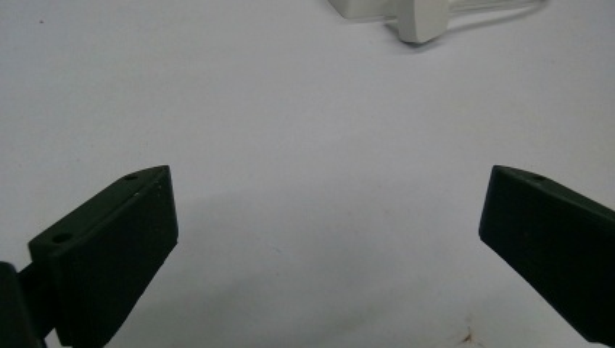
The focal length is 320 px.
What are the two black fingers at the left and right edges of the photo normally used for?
Gripping and holding objects
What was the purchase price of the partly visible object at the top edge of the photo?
The photo cannot show its price.
Which has the larger distance to the camera, the point at (424,21) or the spot at pixel (366,293)?
the point at (424,21)
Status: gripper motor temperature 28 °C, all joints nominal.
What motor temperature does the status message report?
28 °C
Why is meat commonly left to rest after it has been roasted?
Resting allows the meat to retain more of its juices when it is carved.
How far is the spot at pixel (118,87) away from the point at (424,21) in mm?
205 mm
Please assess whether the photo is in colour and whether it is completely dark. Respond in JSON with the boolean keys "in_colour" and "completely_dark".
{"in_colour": true, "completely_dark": false}
